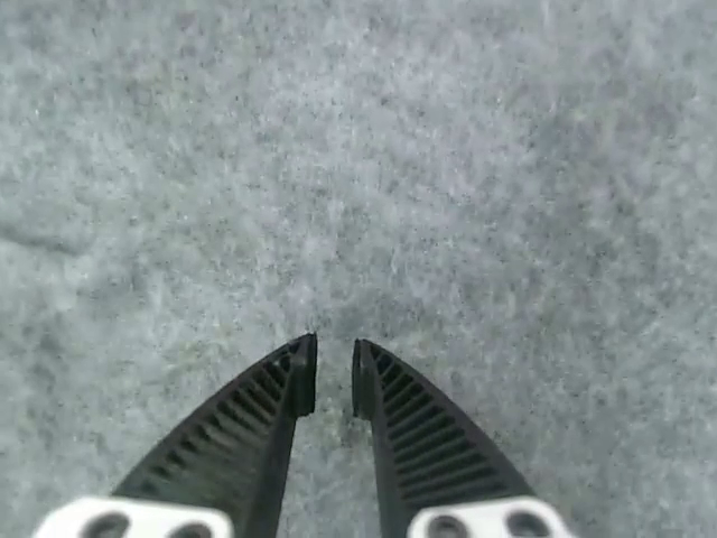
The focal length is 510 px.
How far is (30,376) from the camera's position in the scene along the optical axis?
0.139m

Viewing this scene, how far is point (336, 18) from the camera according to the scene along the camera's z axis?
5.84 inches

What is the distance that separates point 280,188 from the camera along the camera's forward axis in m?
0.145

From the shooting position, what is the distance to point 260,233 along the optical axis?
144 mm

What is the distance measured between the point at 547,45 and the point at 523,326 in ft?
0.268

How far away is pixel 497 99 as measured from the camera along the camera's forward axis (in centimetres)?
14.7

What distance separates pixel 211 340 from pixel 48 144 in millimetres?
72

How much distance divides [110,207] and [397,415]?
99mm

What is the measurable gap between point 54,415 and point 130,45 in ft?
0.347

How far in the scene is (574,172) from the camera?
14.6 centimetres

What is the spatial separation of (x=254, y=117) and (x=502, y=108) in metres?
0.071

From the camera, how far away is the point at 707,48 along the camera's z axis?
15.0cm

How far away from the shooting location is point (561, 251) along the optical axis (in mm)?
144

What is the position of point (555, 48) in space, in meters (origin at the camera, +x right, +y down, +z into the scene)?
(0.058, -0.063, 0.149)

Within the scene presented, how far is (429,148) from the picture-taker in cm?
14.6

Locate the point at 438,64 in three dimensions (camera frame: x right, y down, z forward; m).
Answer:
(0.025, -0.058, 0.148)

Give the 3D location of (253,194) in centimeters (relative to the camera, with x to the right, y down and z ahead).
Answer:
(-2.8, -2.0, 14.4)

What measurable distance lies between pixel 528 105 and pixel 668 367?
0.272ft
